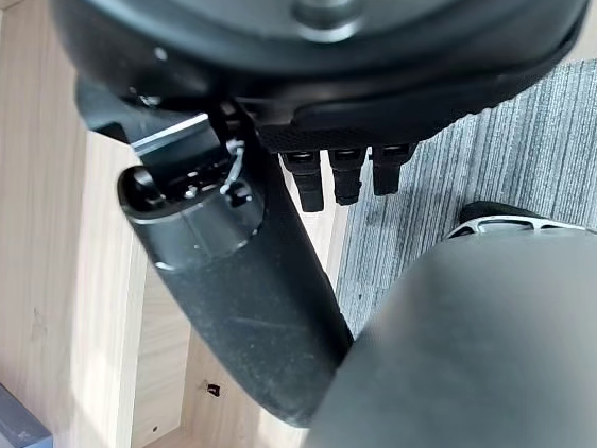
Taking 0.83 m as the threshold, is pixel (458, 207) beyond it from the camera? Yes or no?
No
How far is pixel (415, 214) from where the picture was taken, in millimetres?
About 608 mm
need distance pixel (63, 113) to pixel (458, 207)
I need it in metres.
About 0.581 m
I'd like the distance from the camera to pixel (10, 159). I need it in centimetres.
About 41.5 cm
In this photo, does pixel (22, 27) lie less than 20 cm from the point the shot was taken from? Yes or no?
No
